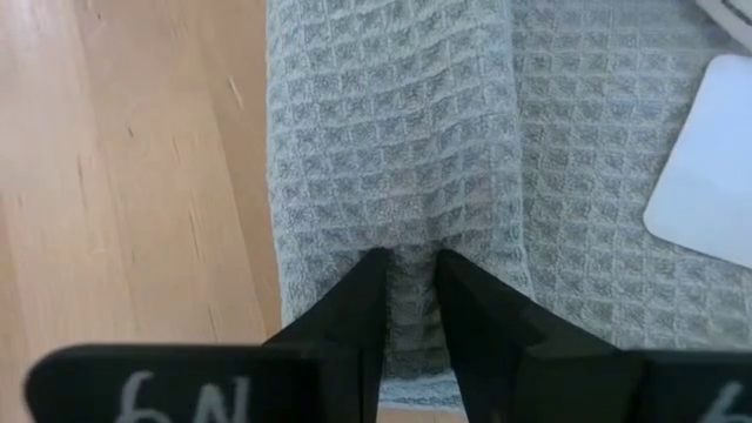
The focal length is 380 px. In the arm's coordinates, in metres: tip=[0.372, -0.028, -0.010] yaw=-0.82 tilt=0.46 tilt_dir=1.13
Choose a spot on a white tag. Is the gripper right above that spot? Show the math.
White tag: at (698, 213)
Spot straight below the gripper: (411, 274)
Error right in the picture ≈ 0.079 m
Error up in the picture ≈ 0.018 m
Picture right, in the arm's axes = (cos(yaw), sin(yaw)) = (cos(-0.82), sin(-0.82)) = (0.682, -0.731)
Picture up, in the arm's axes = (-sin(yaw), cos(yaw)) = (0.731, 0.682)
Move = error right · picture right + error up · picture up = 0.079 · (0.682, -0.731) + 0.018 · (0.731, 0.682) = (0.067, -0.045) m
Target = tip + move = (0.372, -0.028) + (0.067, -0.045) = (0.439, -0.073) m
Distance to move = √(0.067² + (-0.045)²) = 0.081 m
Lined up (within 0.02 m)? 0.081 ≥ 0.02, so no
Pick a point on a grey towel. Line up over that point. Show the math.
Grey towel: at (444, 98)
Spot straight below the gripper: (411, 274)
Error right in the picture ≈ 0.010 m
Error up in the picture ≈ 0.048 m
Picture right, in the arm's axes = (cos(yaw), sin(yaw)) = (cos(-0.82), sin(-0.82)) = (0.682, -0.731)
Picture up, in the arm's axes = (-sin(yaw), cos(yaw)) = (0.731, 0.682)
Move = error right · picture right + error up · picture up = 0.010 · (0.682, -0.731) + 0.048 · (0.731, 0.682) = (0.042, 0.025) m
Target = tip + move = (0.372, -0.028) + (0.042, 0.025) = (0.414, -0.003) m
Distance to move = √(0.042² + 0.025²) = 0.049 m
Lined up already (within 0.02 m)? 0.049 ≥ 0.02, so no
